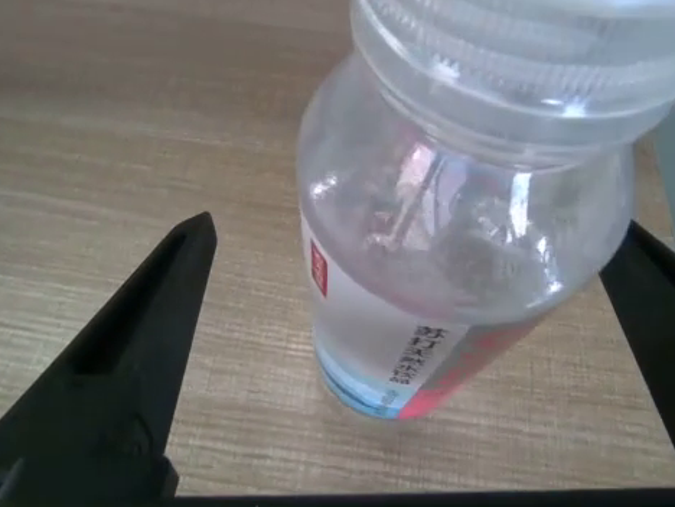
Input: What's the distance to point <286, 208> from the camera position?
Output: About 10.9 inches
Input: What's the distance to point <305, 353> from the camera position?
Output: About 9.2 inches
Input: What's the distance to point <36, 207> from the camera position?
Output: About 10.6 inches
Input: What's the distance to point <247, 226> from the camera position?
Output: About 10.6 inches
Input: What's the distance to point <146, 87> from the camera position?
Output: About 12.6 inches
